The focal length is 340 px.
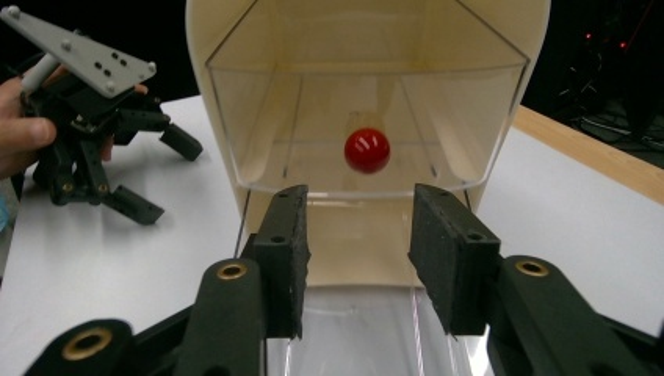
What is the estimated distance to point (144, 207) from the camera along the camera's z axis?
10.59 inches

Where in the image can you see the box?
(368, 101)

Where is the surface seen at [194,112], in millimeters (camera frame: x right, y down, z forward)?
(-176, -100, 440)

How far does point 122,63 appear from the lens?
261 millimetres

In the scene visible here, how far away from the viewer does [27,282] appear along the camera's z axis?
0.247 m

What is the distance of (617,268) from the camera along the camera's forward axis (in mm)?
249

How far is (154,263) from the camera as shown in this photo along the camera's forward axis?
25.8cm

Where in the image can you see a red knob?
(368, 149)

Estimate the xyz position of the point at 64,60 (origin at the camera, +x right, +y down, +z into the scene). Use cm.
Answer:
(-17.4, -8.4, 22.1)

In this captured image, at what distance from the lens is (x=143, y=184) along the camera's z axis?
0.332m

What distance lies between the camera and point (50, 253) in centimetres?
26.7

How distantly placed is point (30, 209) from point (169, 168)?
121 millimetres

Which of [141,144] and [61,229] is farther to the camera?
[141,144]

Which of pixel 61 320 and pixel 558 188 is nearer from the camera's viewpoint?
pixel 61 320

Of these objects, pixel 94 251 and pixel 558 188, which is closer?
pixel 94 251

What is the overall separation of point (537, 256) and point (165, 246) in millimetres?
292

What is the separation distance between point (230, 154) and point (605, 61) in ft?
6.697

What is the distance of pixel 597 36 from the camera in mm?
1517

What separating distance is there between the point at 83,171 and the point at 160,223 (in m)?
0.069
